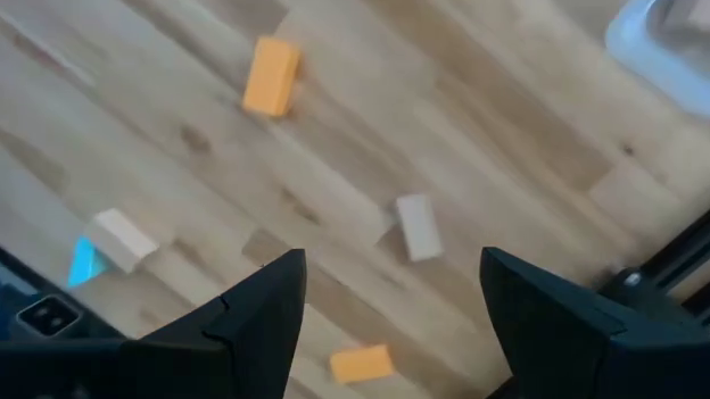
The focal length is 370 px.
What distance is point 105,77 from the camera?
36.0 cm

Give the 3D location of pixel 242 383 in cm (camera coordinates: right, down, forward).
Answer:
(-2.0, 3.2, 6.5)

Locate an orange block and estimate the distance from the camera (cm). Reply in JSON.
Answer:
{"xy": [270, 75], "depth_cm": 31.0}

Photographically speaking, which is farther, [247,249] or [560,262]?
[247,249]

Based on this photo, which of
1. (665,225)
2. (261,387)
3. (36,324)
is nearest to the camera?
(261,387)

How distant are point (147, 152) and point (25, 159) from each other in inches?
5.57

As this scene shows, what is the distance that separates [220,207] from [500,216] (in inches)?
10.87

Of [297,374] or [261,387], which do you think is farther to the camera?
[297,374]

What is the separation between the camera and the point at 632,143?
0.314 meters

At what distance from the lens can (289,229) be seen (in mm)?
376

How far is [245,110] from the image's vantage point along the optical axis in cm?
35.0

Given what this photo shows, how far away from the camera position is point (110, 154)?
0.379 m

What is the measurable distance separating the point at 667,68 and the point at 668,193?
108mm

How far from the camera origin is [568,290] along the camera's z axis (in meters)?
0.075

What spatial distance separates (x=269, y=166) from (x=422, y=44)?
0.590ft

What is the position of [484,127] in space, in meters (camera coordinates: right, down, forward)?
(0.115, -0.064, 0.327)

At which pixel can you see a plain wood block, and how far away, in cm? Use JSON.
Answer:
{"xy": [417, 227], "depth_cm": 34.4}

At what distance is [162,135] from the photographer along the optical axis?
367mm

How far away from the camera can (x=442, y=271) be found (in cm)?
36.7
